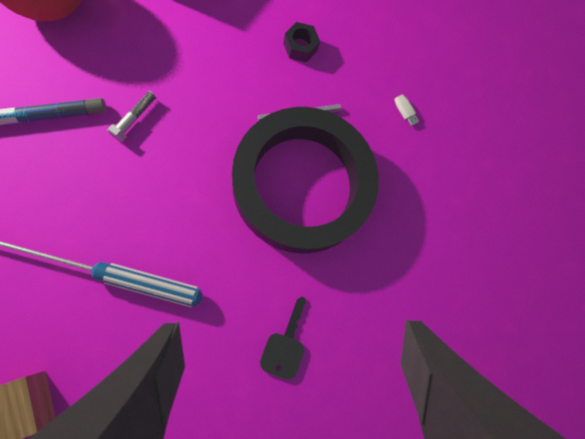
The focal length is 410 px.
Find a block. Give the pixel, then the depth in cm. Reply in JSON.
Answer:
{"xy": [25, 406], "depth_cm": 23.9}

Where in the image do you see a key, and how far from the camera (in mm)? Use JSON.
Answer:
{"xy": [284, 347], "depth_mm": 287}

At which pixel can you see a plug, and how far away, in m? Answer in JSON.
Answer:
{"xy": [406, 110], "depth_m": 0.338}

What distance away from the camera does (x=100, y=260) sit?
0.287 meters

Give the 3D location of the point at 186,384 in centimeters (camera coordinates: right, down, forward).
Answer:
(-7.1, 11.1, 27.7)

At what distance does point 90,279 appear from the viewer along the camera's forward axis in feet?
0.930

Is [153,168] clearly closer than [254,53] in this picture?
Yes

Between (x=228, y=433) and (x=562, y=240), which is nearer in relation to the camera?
(x=228, y=433)

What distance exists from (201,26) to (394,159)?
0.631 feet

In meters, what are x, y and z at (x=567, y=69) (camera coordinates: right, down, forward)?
(0.252, -0.137, 0.376)

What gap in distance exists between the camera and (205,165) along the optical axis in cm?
31.2

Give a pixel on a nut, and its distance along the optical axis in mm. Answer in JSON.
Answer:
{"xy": [303, 35], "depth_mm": 342}

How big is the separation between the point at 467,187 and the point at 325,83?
14.5cm

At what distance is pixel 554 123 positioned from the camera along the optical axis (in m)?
0.361

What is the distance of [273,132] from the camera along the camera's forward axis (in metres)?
0.299

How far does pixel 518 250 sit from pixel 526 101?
13.5 cm

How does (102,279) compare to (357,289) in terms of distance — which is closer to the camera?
(102,279)

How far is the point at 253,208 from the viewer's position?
285mm

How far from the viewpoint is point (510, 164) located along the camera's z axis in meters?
0.347

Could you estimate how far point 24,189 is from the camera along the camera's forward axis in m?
0.291

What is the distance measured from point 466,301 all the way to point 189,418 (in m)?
0.218

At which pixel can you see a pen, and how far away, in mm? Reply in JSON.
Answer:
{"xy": [52, 111], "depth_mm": 296}

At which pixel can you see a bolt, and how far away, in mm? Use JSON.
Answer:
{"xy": [131, 117], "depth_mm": 303}
